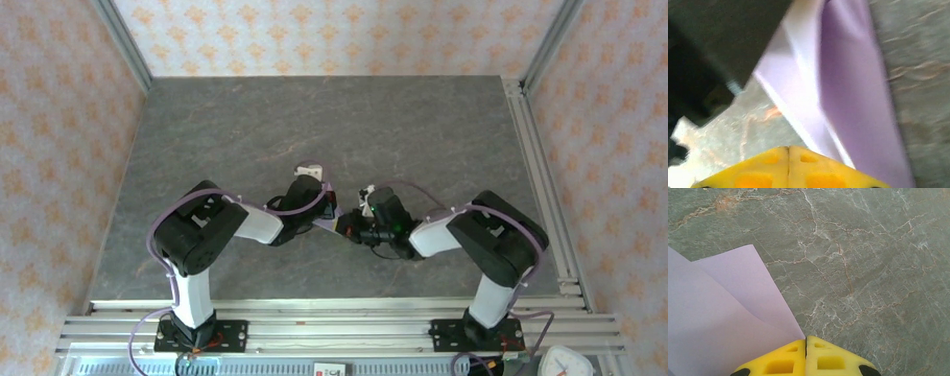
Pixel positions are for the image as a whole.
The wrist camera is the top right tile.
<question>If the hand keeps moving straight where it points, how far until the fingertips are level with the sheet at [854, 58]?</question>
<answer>10 millimeters.</answer>
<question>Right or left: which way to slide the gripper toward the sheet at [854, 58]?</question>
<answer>Right.</answer>
